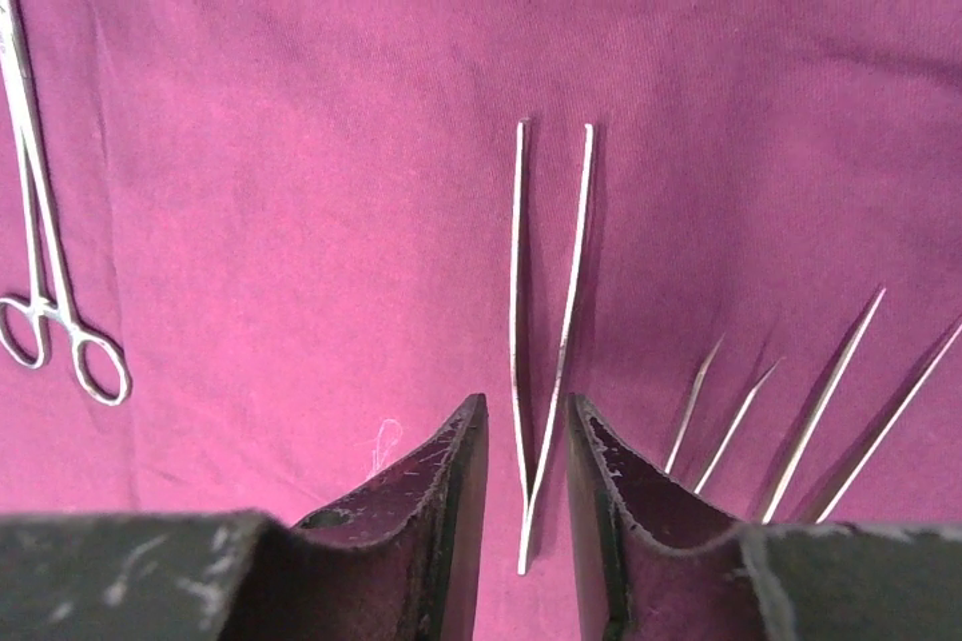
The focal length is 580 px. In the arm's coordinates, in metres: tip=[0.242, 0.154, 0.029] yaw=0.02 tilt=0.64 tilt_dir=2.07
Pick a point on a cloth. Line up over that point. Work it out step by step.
Cloth: at (851, 146)
Going straight down, the gripper lands at: (544, 383)
Offset right in the picture ≈ 0.067 m
Offset up in the picture ≈ 0.064 m
Picture right, in the arm's axes = (cos(yaw), sin(yaw)) = (cos(0.02), sin(0.02)) = (1.000, 0.020)
Picture up, in the arm's axes = (-sin(yaw), cos(yaw)) = (-0.020, 1.000)
Move = offset right * picture right + offset up * picture up = 0.067 * (1.000, 0.020) + 0.064 * (-0.020, 1.000) = (0.066, 0.065) m
New position = tip + move = (0.242, 0.154) + (0.066, 0.065) = (0.308, 0.219) m
Length of the move = sqrt(0.066^2 + 0.065^2) = 0.093 m
Lined up to begin with (within 0.02 m)? 0.093 >= 0.02, so no
